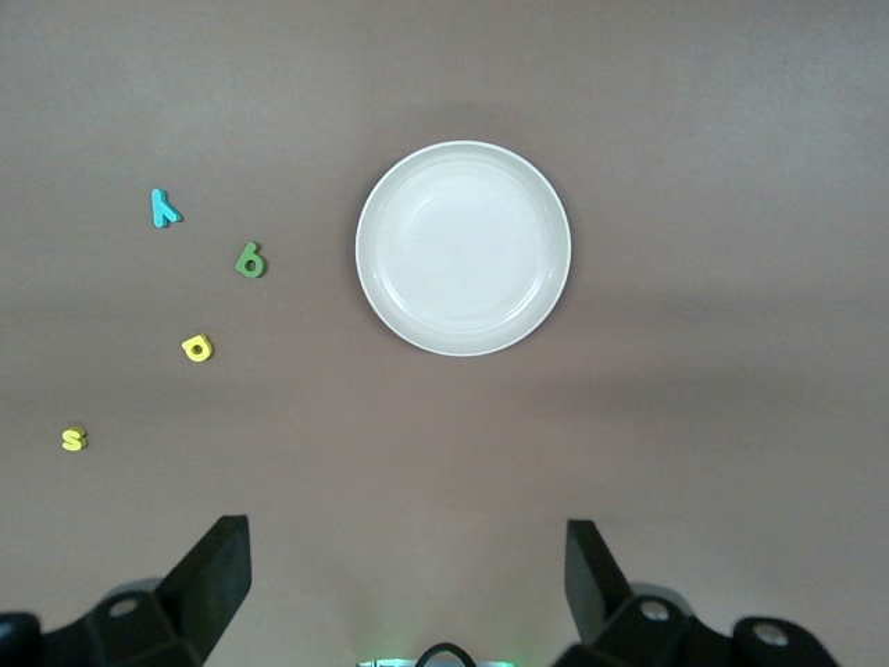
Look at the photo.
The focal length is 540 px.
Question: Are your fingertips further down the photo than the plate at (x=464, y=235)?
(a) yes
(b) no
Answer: (a) yes

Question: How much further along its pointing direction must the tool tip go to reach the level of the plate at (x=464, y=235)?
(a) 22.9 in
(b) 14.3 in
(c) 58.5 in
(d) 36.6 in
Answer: (b) 14.3 in

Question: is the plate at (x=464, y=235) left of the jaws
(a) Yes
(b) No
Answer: (b) No

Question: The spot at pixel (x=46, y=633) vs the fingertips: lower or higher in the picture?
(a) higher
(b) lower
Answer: (b) lower

